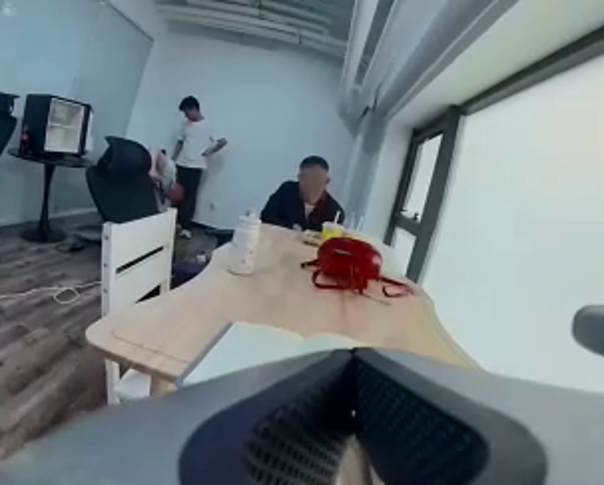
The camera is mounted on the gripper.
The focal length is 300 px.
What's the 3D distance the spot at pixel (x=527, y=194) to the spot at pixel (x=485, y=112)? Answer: Approx. 0.70 m.
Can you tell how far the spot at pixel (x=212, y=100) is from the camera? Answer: Approx. 3.56 m.
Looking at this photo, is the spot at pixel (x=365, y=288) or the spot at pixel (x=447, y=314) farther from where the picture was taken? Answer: The spot at pixel (x=447, y=314).
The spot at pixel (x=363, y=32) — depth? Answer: Approx. 1.49 m.
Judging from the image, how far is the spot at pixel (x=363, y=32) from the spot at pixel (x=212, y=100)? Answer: Approx. 2.64 m.
